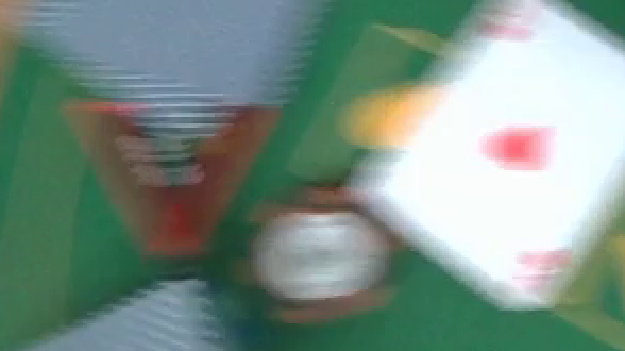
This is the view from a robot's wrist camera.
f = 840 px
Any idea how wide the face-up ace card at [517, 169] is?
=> Looks like 7.0 cm.
